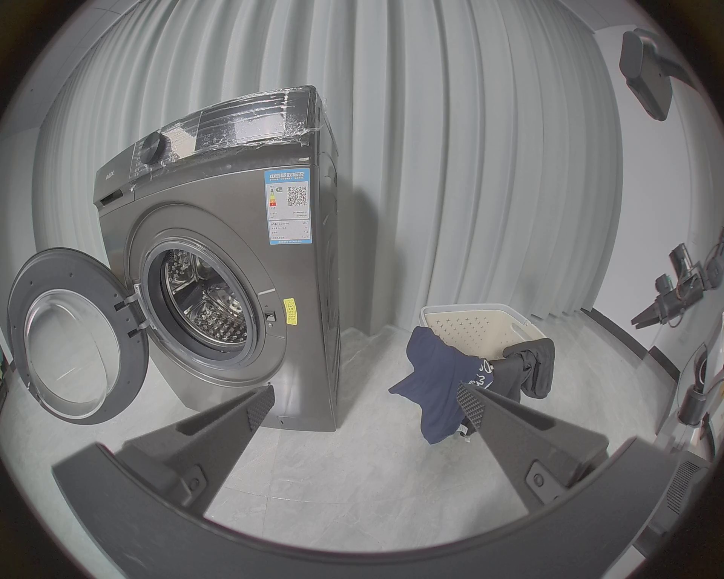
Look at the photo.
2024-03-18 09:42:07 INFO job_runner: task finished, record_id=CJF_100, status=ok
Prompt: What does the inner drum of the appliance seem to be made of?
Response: It seems to be made of shiny, perforated metal.

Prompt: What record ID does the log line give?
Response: CJF_100

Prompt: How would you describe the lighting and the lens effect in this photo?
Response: The scene is evenly and brightly lit, with strong fisheye distortion and dark corners.

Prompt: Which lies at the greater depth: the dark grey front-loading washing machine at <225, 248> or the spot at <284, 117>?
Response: the dark grey front-loading washing machine at <225, 248>

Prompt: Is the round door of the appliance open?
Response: Yes, it's open.

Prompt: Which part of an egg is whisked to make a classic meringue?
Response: The egg white

